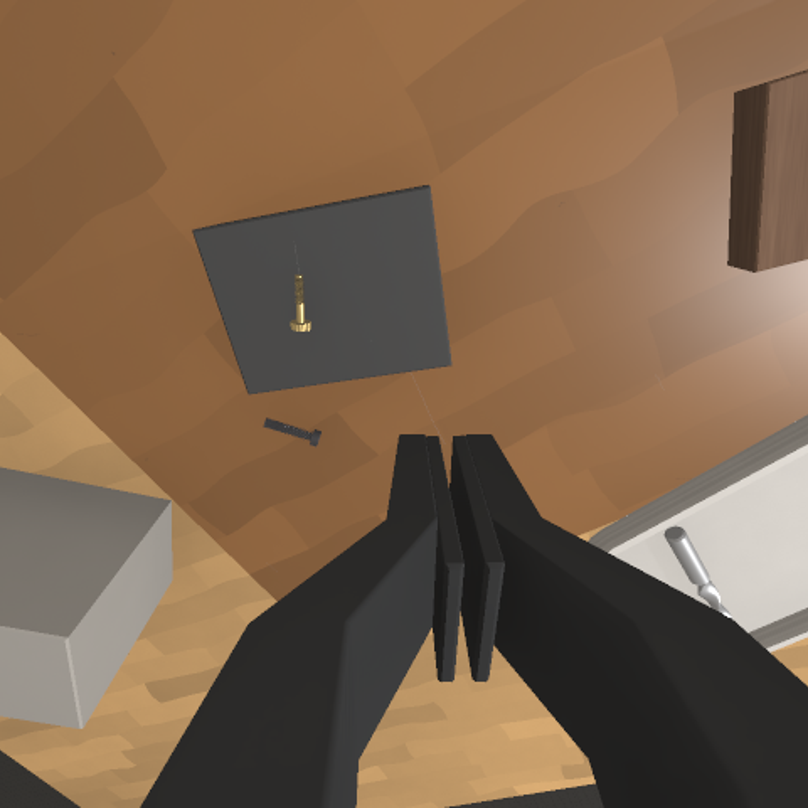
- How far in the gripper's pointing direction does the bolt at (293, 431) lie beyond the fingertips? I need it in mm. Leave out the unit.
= 117
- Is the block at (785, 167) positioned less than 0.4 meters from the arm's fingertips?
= Yes.
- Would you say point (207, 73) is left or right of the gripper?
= left
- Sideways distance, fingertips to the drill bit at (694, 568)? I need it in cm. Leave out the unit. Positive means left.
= -14.4
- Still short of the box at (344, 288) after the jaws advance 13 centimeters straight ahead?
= No.
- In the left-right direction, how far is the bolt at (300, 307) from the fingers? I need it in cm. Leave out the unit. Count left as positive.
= 4.1
